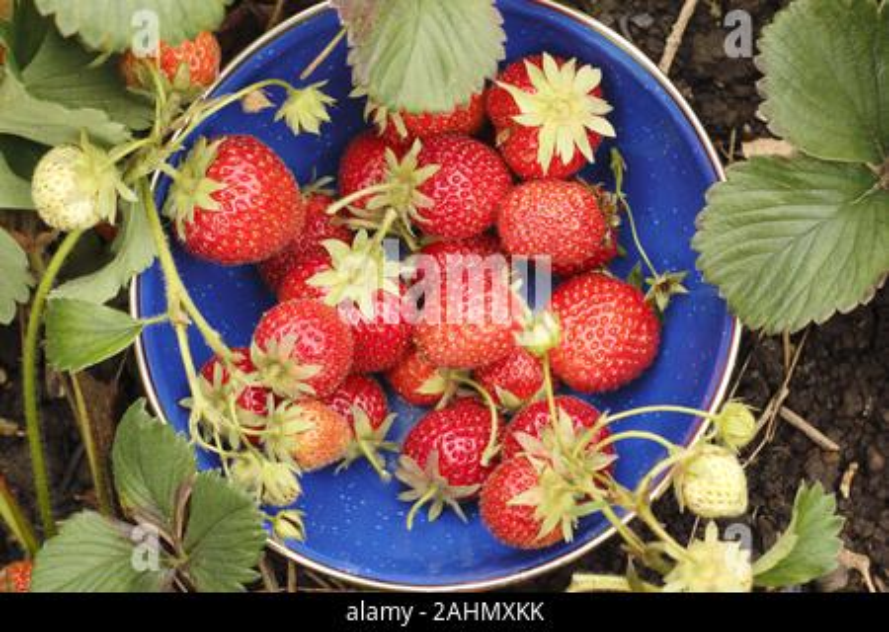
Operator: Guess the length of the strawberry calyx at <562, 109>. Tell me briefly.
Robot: My estimate is 3.6 centimetres.
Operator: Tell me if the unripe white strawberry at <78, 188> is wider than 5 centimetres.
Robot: No.
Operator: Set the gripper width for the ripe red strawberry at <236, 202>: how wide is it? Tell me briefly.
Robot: It's about 3.9 centimetres across.
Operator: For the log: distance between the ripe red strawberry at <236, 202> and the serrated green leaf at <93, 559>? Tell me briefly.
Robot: About 11.8 centimetres apart.
